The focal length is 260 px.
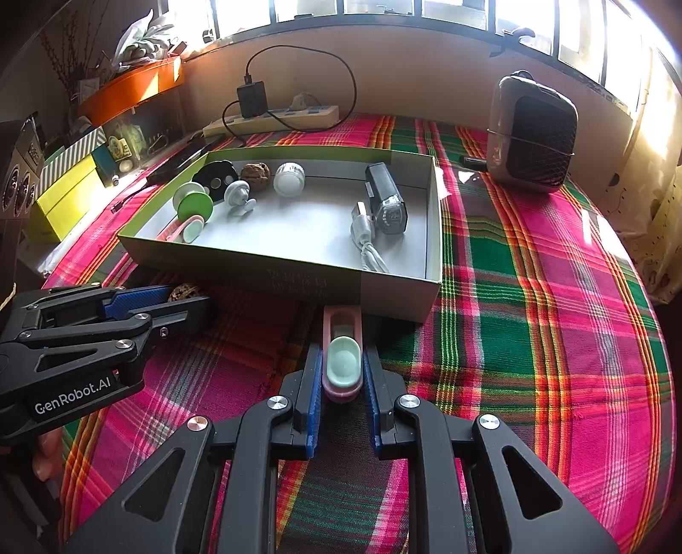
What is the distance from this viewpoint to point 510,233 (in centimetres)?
18.9

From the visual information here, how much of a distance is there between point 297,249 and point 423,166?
0.437 feet

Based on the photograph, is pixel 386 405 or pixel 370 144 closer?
pixel 386 405

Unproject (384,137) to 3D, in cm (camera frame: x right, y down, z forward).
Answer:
(6.6, -21.5, 33.4)

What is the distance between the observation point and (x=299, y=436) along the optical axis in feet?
0.23

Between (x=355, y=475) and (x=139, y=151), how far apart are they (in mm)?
639

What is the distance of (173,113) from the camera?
41.9cm

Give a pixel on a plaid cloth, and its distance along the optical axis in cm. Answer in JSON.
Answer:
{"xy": [532, 298], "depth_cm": 14.4}

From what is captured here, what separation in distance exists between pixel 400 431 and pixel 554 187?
0.33 metres

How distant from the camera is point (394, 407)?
0.08 meters

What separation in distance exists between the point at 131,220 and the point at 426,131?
16.79 inches

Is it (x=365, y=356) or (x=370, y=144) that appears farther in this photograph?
(x=370, y=144)

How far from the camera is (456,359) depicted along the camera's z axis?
124mm

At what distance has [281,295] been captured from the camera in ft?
0.50

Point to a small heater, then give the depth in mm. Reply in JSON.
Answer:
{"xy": [532, 132], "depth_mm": 181}

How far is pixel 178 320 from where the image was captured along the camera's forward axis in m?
0.11

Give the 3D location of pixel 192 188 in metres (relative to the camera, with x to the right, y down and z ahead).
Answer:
(-0.136, -0.090, 0.202)

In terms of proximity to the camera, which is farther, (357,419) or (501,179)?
(501,179)

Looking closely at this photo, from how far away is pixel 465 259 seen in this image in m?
0.17
